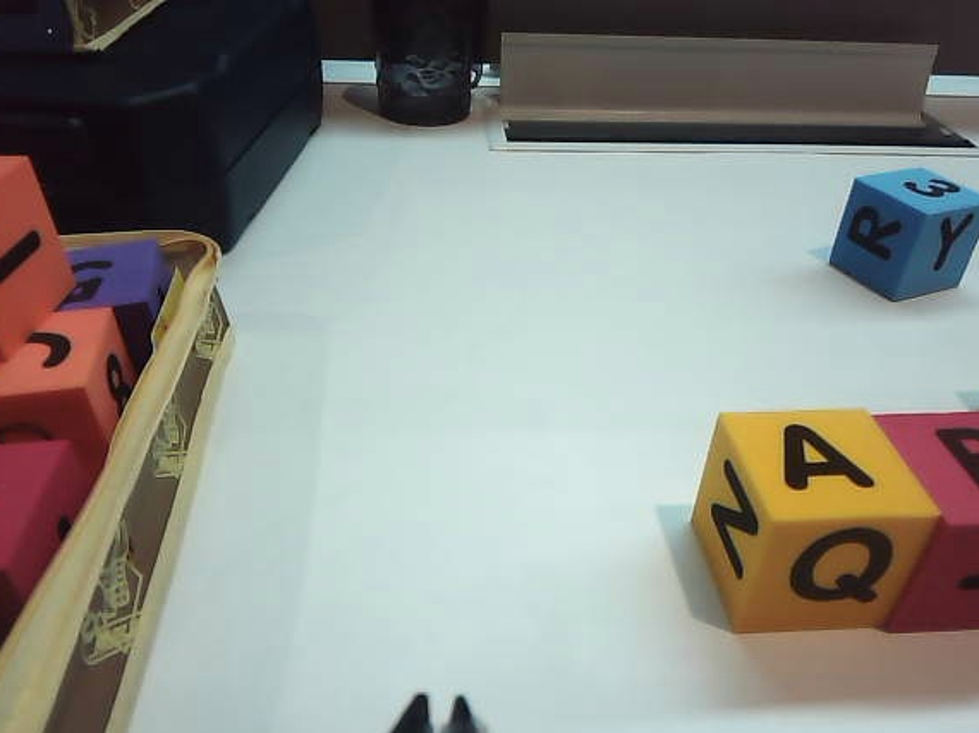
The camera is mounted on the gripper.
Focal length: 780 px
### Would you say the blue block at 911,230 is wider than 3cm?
Yes.

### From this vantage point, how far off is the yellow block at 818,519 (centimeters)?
It's about 21.9cm away.

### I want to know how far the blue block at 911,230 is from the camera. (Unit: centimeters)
The camera is 40.0cm from the blue block at 911,230.

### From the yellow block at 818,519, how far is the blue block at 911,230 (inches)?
My estimate is 9.8in.

